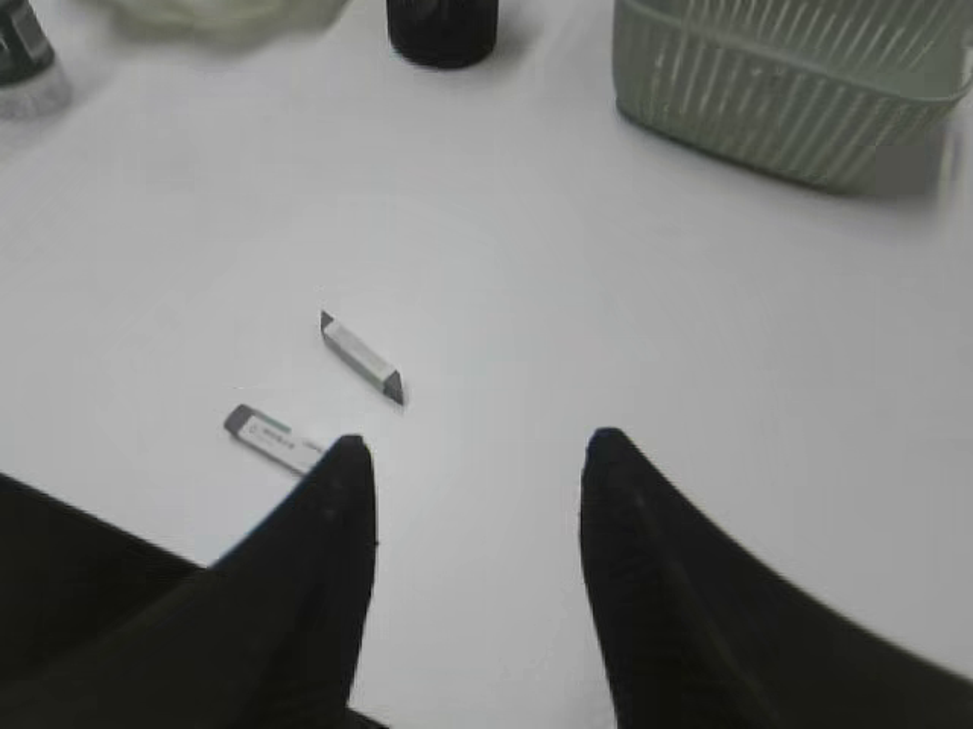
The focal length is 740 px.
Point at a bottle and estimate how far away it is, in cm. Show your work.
Position in the image: (441, 34)
Endpoints: (389, 34), (496, 34)
Size in the image = 496 - 389 = 107 px
Actual size ≈ 7.1 cm
Depth = focal length * actual size / size in the image = 740 * 7.1 / 107 = 49.1 cm
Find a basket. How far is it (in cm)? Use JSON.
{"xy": [792, 90], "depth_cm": 40.4}
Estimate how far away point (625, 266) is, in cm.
42.1
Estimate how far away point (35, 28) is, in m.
0.43
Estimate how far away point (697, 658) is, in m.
0.07
